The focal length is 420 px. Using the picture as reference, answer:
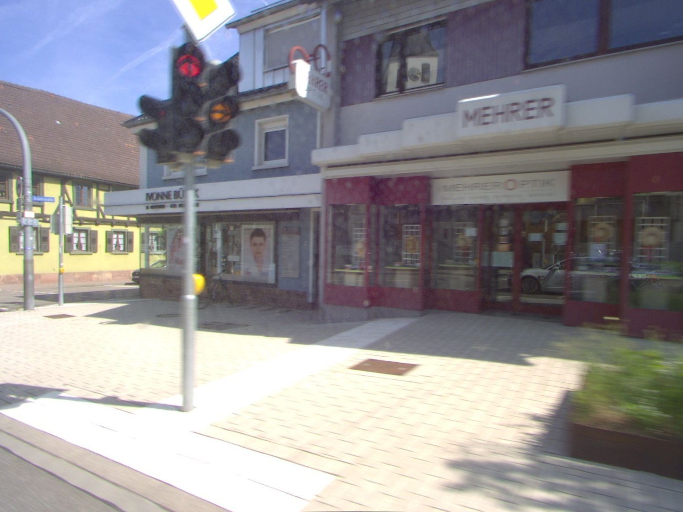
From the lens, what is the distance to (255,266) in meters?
14.0

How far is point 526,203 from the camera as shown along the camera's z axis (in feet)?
24.6

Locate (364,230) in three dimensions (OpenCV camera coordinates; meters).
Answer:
(0.58, -0.63, 10.63)

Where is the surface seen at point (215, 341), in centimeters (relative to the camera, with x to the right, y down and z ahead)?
(-217, 143, 730)

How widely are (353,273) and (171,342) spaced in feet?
13.0

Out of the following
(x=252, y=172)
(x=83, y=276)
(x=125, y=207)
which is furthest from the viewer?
(x=83, y=276)

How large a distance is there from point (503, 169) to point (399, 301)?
311 centimetres

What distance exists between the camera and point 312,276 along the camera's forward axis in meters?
9.48

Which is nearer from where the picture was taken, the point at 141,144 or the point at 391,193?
the point at 141,144

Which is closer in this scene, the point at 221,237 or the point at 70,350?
the point at 70,350

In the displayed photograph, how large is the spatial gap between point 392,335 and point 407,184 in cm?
333

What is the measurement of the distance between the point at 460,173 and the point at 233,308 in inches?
305

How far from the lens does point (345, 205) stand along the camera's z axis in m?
8.65

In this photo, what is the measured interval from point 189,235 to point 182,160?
15.0 meters

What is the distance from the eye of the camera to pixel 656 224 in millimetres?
5712

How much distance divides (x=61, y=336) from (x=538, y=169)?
9211mm

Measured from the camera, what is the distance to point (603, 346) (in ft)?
18.8

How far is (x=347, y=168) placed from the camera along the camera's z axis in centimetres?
864

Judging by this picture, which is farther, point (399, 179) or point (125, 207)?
point (125, 207)

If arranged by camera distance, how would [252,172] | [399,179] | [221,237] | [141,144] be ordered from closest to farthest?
[141,144] → [399,179] → [252,172] → [221,237]

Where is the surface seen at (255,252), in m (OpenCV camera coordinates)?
(-2.83, -0.10, 13.98)

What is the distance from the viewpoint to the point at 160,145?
410 cm

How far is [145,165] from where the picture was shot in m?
4.16
